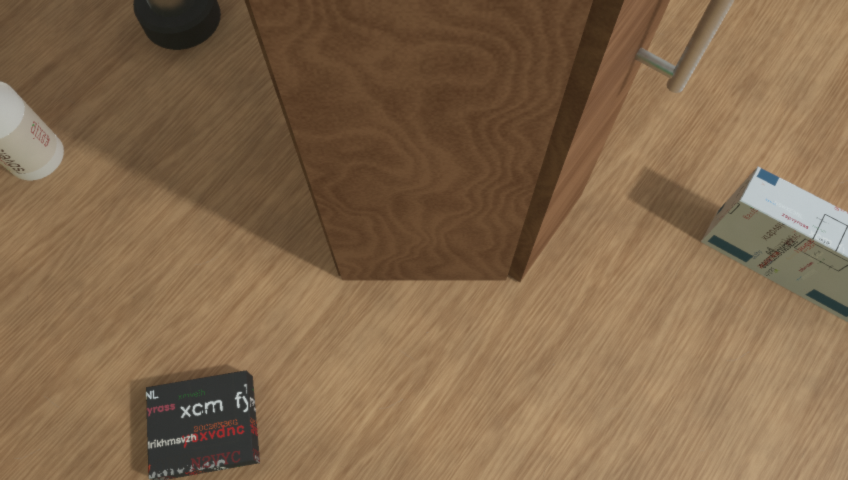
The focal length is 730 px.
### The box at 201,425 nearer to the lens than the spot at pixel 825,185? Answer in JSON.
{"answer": true}

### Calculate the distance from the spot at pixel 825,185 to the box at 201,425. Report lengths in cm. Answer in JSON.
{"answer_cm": 62.0}

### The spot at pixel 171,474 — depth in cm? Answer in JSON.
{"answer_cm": 58.3}

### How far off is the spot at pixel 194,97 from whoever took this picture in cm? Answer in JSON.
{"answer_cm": 74.8}

